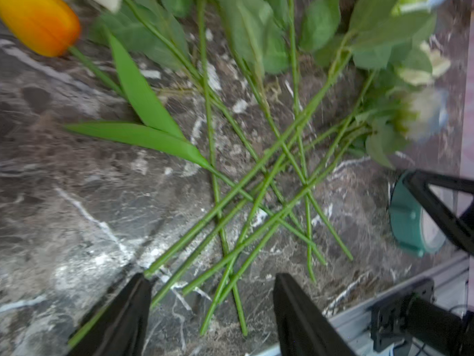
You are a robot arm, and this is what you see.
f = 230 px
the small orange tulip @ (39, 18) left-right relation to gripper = left
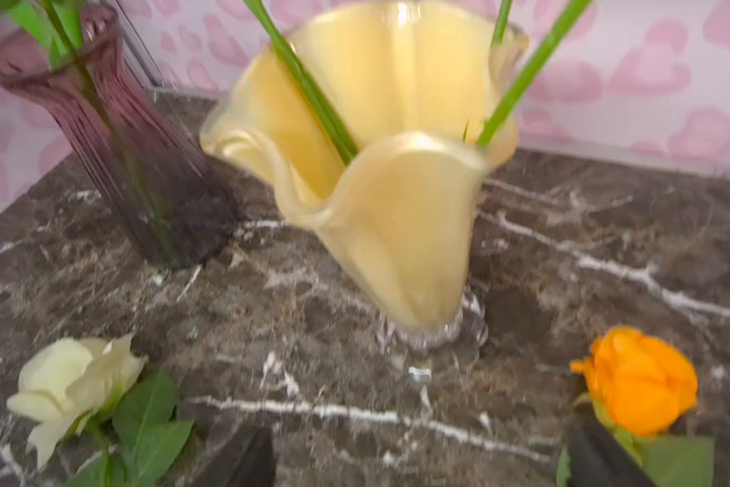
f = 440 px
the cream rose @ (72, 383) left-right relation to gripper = left
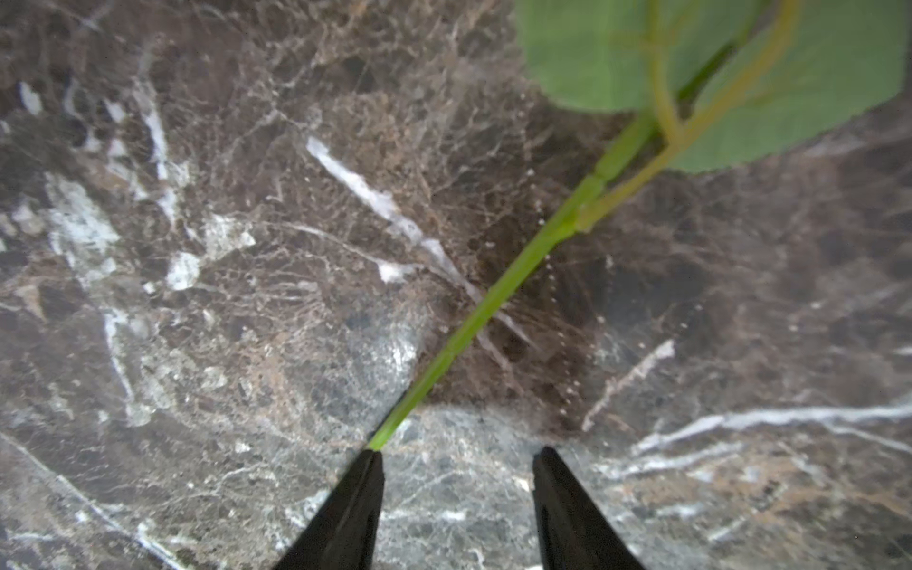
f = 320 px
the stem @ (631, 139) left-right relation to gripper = right
